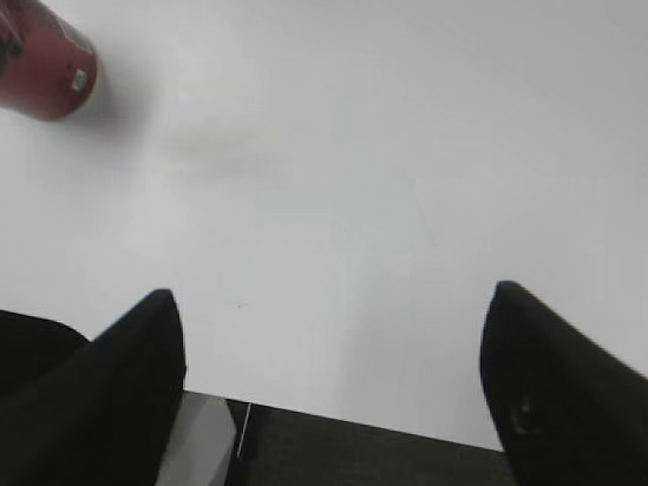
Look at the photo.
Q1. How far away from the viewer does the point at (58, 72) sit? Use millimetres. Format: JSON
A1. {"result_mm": 288}

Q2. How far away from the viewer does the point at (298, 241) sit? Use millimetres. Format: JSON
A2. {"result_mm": 342}

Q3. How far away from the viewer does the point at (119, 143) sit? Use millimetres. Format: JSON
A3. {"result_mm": 337}

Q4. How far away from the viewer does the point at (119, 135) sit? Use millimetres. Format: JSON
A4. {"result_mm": 337}

